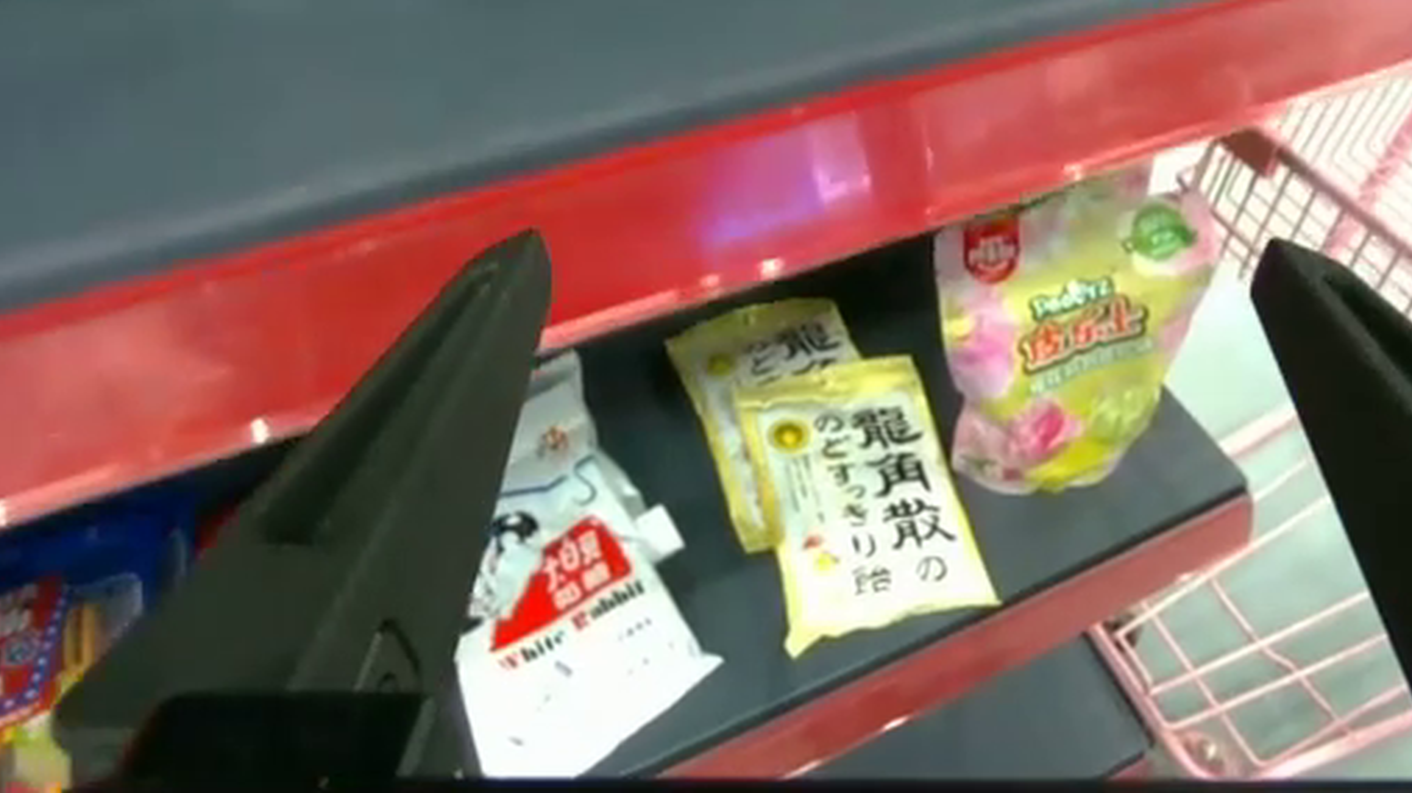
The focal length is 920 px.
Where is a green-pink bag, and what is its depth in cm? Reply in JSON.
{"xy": [1081, 349], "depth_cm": 55.7}
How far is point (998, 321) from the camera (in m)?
0.533
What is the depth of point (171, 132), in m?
0.217
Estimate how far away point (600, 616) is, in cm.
52.6
